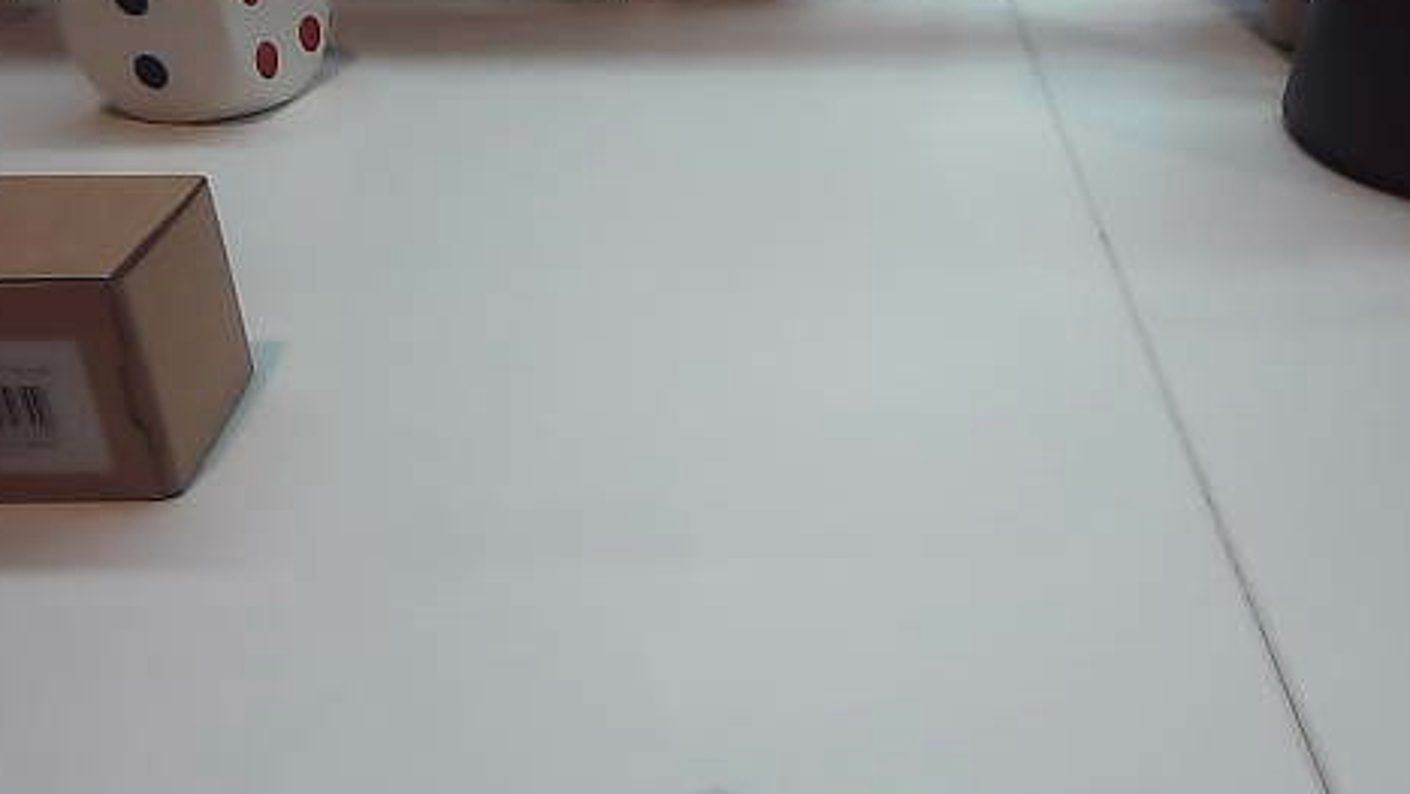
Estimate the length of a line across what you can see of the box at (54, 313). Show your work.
Actual span ≈ 9.0 cm
Opposite edges: (54, 176), (54, 499)
Apparent span = 499 − 176 = 323 px
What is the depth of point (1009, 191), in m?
0.536
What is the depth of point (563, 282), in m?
0.472
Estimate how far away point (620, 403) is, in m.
0.409
